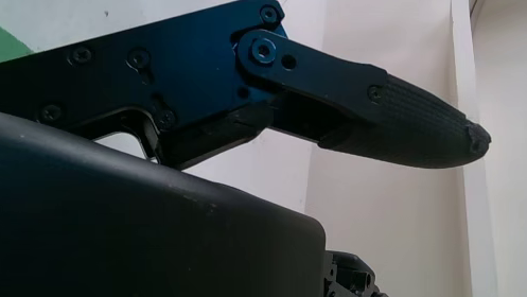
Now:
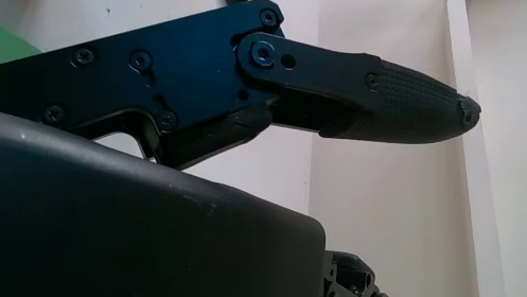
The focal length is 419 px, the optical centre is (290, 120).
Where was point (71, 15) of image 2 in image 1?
[67, 15]
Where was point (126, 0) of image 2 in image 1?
[126, 4]
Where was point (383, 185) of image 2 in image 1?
[379, 207]
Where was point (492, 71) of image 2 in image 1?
[495, 98]
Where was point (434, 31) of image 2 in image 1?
[438, 55]
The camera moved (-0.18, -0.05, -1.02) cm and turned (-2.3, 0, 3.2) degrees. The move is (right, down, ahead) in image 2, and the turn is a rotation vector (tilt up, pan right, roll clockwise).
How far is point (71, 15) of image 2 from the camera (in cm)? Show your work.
In image 1: (67, 15)
Lens distortion: small
Without the rotation = (67, 15) rotated by (2.3, 0, -3.2) degrees = (59, 10)
Disparity in x = 59 - 71 = -12 px
Pixels from centre = 59 - 290 = -231 px
Depth = (focal length × move right - pixels from centre × move ahead) / disparity = (419 × (-0.18) - (-231) × (-1.02)) / (-12) = (-75.42 - 235.62) / (-12) = -311.04 / (-12) = 25.9 cm
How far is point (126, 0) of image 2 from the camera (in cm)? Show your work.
In image 1: (126, 4)
Lens distortion: small
Without the rotation = (126, 4) rotated by (2.3, 0, -3.2) degrees = (117, -5)
Disparity in x = 117 - 126 = -9 px, too small to triangulate
Estimated depth ≈ 30.5 cm
